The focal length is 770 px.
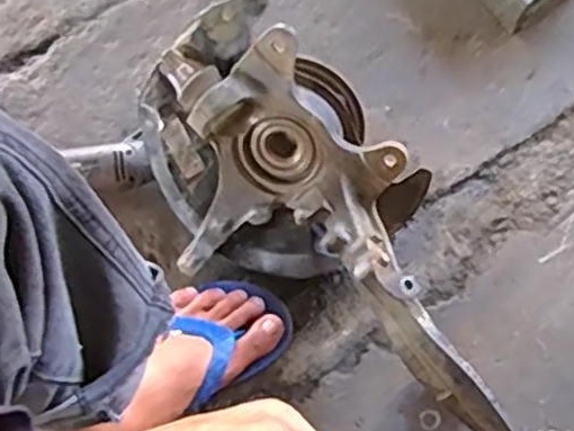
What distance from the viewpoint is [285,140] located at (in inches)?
29.08

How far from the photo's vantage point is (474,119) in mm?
812

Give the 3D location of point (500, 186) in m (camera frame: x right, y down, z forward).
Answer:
(0.222, -0.031, 0.794)

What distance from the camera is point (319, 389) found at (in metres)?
0.75

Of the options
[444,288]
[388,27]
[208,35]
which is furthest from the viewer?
[388,27]

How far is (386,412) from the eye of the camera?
735mm

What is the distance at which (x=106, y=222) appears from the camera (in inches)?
17.31

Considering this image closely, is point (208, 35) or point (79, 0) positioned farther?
point (79, 0)

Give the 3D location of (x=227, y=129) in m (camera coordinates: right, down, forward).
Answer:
(-0.053, -0.077, 0.705)

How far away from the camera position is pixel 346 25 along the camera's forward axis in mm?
850

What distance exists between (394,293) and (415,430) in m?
0.17

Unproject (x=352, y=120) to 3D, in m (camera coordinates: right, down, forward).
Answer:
(0.062, -0.089, 0.728)

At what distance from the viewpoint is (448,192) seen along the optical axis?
0.80 meters

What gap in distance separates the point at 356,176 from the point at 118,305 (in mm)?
285

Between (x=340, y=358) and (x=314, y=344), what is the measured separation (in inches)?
1.14

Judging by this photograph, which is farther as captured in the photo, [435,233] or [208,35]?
[435,233]

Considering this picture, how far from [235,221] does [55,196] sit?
350 mm

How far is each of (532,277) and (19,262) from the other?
21.65 inches

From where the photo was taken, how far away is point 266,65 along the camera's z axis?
66.8 cm

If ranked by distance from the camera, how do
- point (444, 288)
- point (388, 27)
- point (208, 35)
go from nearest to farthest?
point (208, 35)
point (444, 288)
point (388, 27)

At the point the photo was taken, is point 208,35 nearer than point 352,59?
Yes

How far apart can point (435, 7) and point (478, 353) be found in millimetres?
381

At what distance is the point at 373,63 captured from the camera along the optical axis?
0.83 meters
